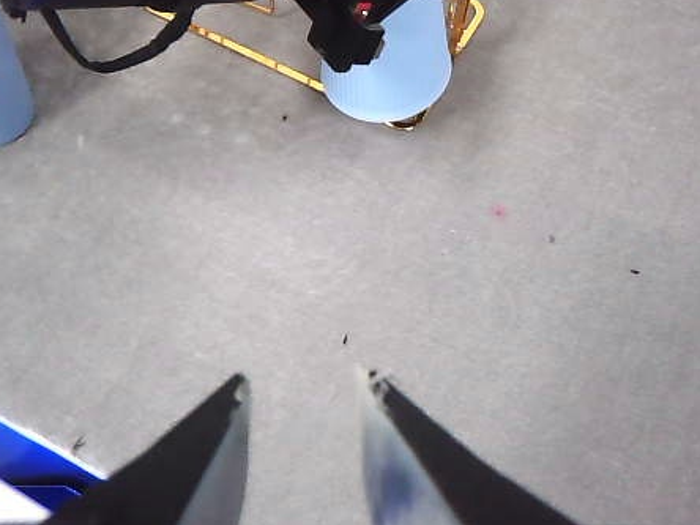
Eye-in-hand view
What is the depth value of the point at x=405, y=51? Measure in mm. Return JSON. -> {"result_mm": 405}
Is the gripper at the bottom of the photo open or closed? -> It is open.
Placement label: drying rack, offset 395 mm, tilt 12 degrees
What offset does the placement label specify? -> 395 mm
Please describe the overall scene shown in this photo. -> The photo looks down on a grey surface with a few small dark specks and a faint red mark. Near the top are a light blue, cup-like object, a gold-coloured wire frame and some black equipment, with another blue object at the left edge. Two gripper fingers reach in from the bottom, and part of a bright blue object appears in the lower left corner.
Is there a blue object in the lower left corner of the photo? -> Yes, a bright blue object is partly visible in the lower left corner.
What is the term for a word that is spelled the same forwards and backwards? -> Such a word is called a palindrome.
